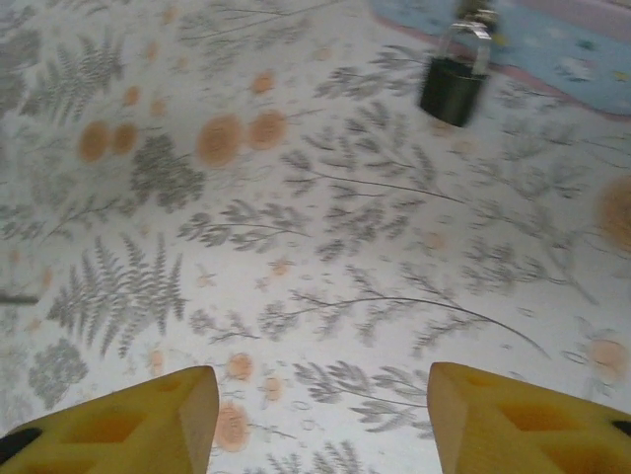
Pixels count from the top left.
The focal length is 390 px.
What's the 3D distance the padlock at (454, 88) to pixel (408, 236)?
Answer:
8.1 cm
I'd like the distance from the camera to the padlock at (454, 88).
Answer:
19.7 cm
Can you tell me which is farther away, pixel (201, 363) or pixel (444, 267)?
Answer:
Pixel (201, 363)
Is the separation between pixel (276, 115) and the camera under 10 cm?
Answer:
No
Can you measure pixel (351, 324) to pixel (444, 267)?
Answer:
6.2 cm
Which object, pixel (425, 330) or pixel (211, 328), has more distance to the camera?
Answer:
Pixel (211, 328)
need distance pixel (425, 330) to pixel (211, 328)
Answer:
14.4 cm
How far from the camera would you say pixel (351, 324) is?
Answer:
22.5 cm
